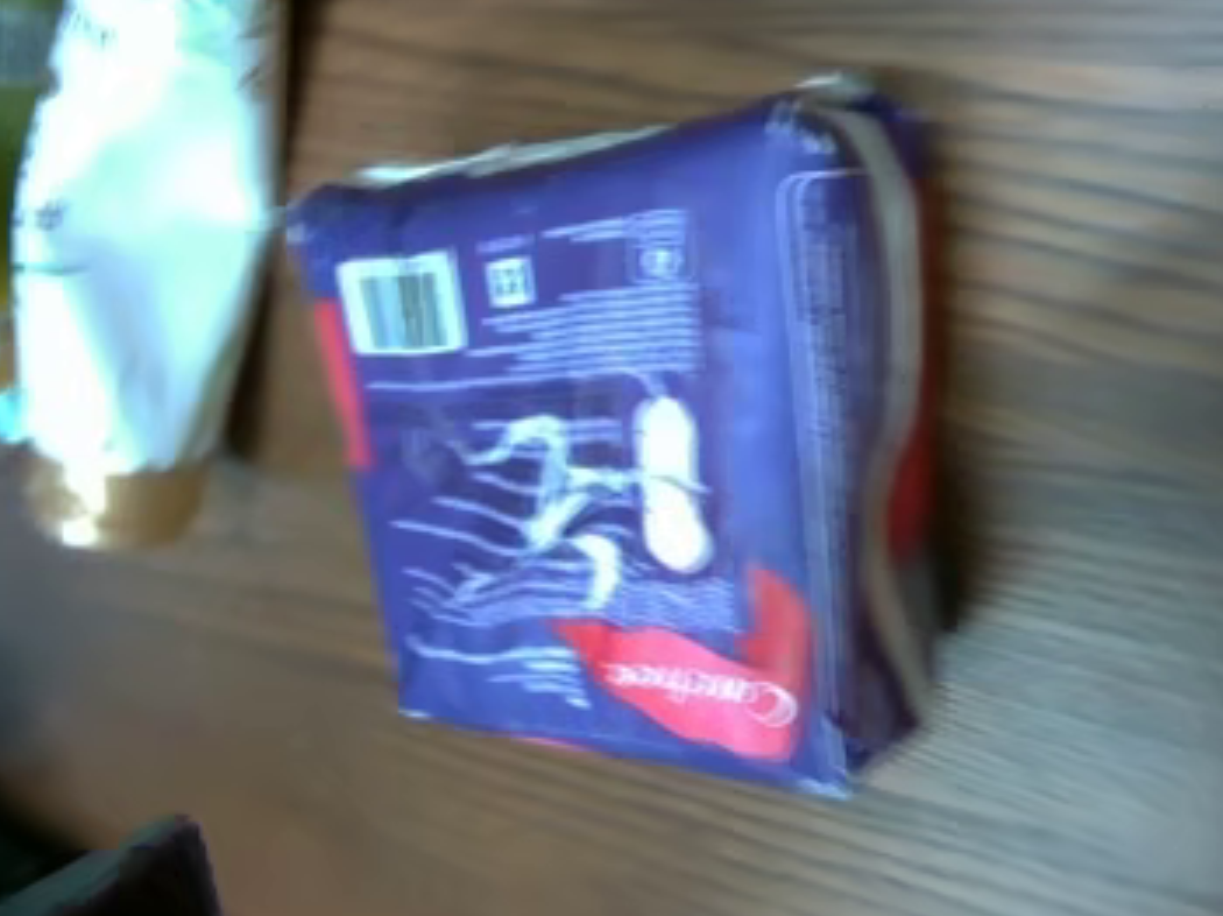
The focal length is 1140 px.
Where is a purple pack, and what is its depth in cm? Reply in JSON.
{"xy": [620, 319], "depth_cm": 19.5}
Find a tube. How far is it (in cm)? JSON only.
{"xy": [148, 176], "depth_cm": 28.2}
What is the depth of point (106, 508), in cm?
32.0
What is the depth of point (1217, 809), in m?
0.235
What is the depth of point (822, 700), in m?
0.202
